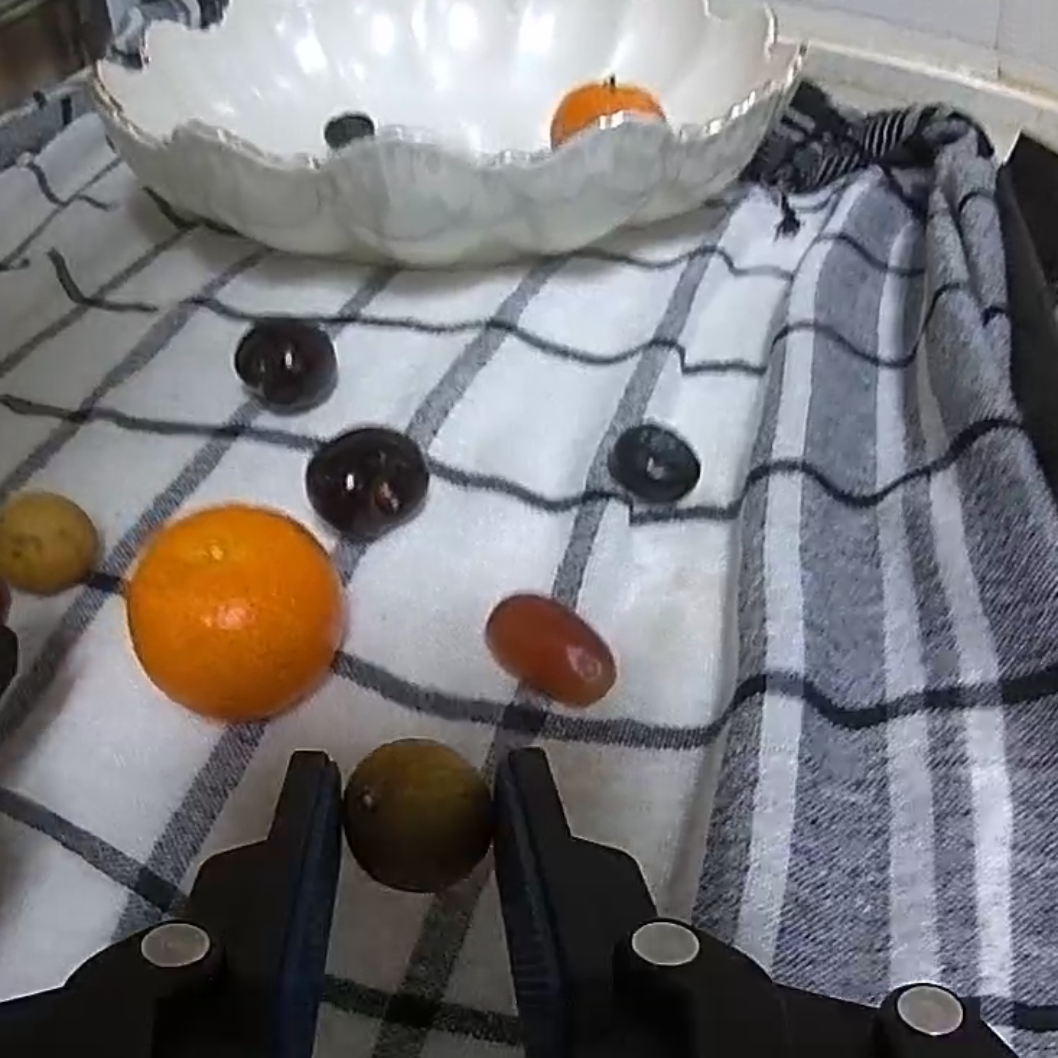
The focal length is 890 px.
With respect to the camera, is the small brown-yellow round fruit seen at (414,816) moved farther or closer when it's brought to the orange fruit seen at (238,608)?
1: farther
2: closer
1: farther

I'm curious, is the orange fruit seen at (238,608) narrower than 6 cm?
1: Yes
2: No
1: Yes

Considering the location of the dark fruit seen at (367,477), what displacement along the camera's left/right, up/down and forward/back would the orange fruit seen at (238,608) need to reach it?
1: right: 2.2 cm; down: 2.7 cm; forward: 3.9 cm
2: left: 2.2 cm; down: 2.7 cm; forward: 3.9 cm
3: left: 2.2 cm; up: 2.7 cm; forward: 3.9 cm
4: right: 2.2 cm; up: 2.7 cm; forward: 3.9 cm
4: right: 2.2 cm; up: 2.7 cm; forward: 3.9 cm

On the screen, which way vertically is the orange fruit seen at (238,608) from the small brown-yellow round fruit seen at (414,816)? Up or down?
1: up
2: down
1: up

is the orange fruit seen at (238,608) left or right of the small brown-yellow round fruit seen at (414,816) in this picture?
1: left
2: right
1: left

